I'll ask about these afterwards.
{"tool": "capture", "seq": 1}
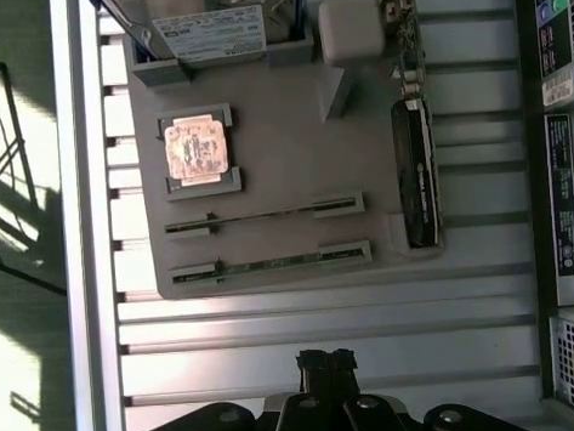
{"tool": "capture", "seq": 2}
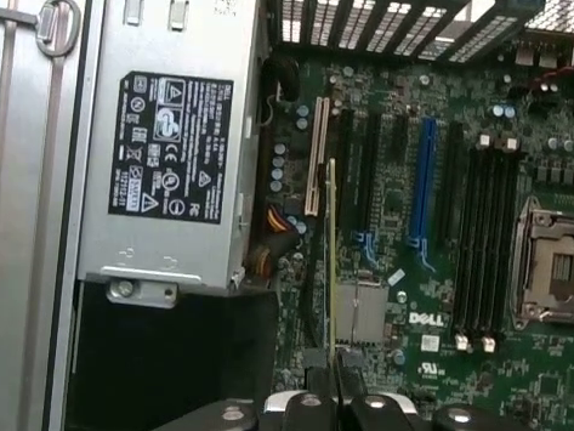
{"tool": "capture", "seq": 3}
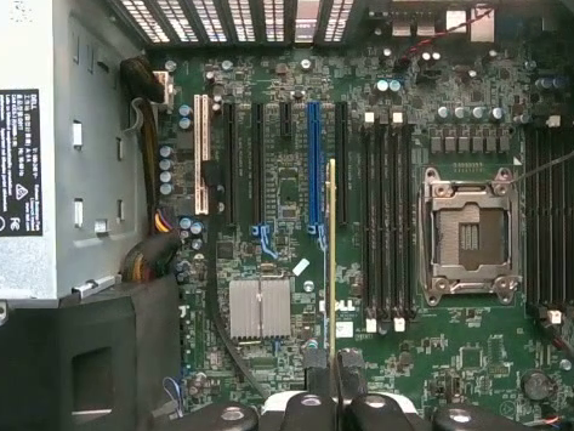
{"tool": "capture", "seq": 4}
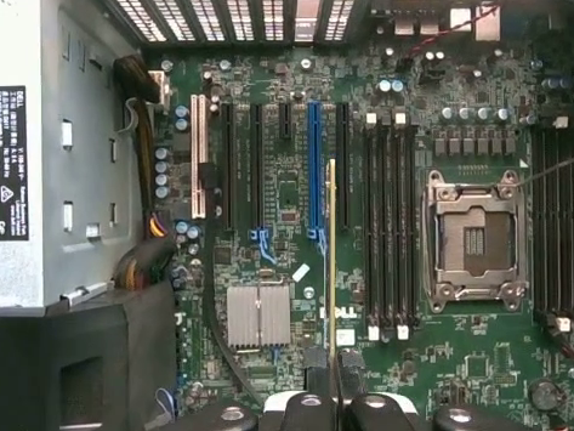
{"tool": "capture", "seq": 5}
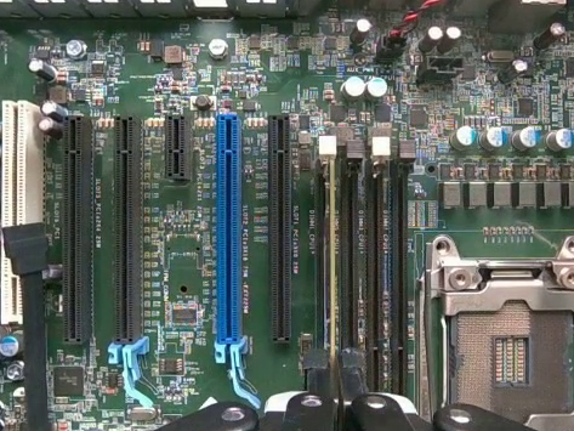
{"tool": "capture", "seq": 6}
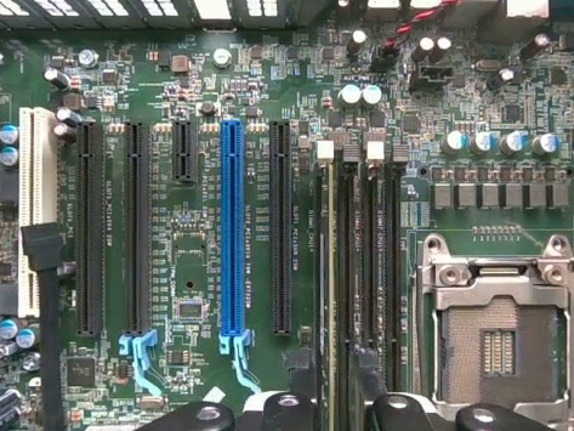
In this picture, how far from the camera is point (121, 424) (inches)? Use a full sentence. The scene depth at point (121, 424) is 8.2 inches.
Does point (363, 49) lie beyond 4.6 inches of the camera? yes
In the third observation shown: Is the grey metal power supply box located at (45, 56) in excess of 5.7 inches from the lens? yes
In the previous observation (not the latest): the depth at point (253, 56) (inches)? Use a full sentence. Point (253, 56) sits 7.8 inches from the camera.
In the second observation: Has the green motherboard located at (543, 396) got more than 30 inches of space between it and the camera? no
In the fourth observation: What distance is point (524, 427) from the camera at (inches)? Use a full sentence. Relative to the camera, point (524, 427) sits at a depth of 3.8 inches.
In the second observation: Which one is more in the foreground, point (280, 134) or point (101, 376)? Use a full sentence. In the depth comparison of point (280, 134) and point (101, 376), the closer one is point (101, 376).
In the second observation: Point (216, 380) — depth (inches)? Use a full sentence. Point (216, 380) has a depth from the camera of 8.4 inches.
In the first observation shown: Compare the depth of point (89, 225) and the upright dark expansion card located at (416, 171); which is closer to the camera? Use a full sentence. For point (89, 225) versus the upright dark expansion card located at (416, 171), closer to the camera is the upright dark expansion card located at (416, 171).
